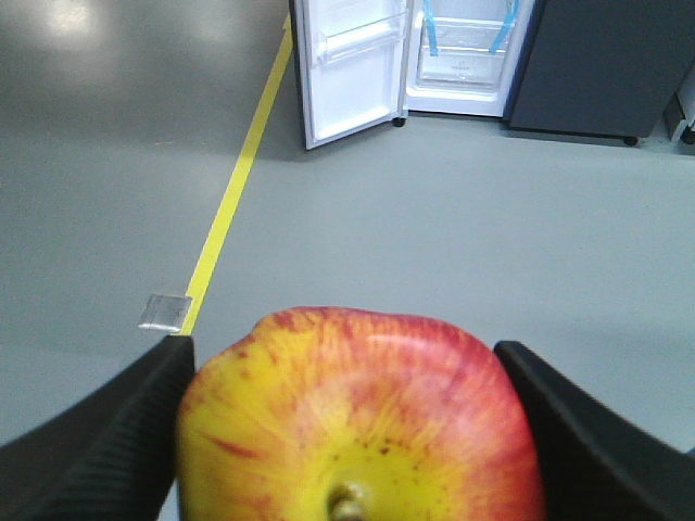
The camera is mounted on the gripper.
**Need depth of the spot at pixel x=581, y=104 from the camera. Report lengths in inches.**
71.1

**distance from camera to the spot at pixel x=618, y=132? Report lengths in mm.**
1872

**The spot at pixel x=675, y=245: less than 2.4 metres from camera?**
Yes.

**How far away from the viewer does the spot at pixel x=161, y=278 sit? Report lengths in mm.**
1566

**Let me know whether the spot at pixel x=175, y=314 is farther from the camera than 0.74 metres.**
Yes.

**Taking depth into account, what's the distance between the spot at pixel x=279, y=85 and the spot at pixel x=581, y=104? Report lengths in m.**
1.121

